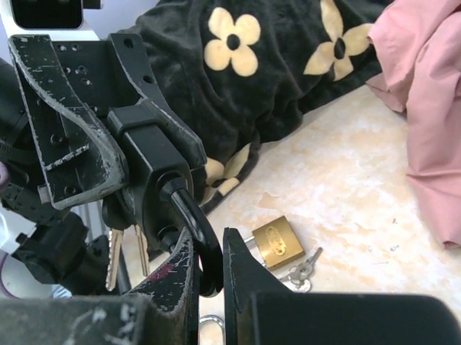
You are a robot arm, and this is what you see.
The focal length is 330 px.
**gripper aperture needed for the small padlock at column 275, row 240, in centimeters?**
4.9 centimeters

